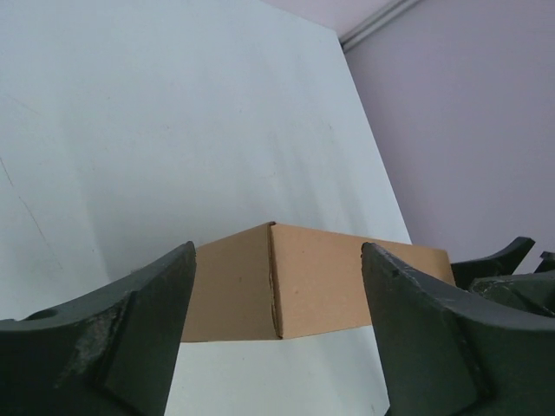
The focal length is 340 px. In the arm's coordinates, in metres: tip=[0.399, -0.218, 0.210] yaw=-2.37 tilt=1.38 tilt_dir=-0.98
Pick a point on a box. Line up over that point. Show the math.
Box: pixel (274, 281)
Going straight down, the gripper lands at: (109, 305)
Gap right in the picture ≈ 0.021 m
Gap up in the picture ≈ -0.005 m, after correcting for the viewing angle (in raw pixels, the point is above the landing spot)
Picture right, in the arm's axes = (cos(yaw), sin(yaw)) = (cos(-2.37), sin(-2.37)) = (-0.717, -0.697)
Picture up, in the arm's axes = (-sin(yaw), cos(yaw)) = (0.697, -0.717)
Move = gap right × picture right + gap up × picture up = 0.021 × (-0.717, -0.697) + (-0.005) × (0.697, -0.717) = (-0.019, -0.011) m
Target = tip + move = (0.399, -0.218) + (-0.019, -0.011) = (0.380, -0.229) m
Length of the move = √((-0.019)² + (-0.011)²) = 0.022 m
Lined up already (within 0.02 m)? 0.022 ≥ 0.02, so no
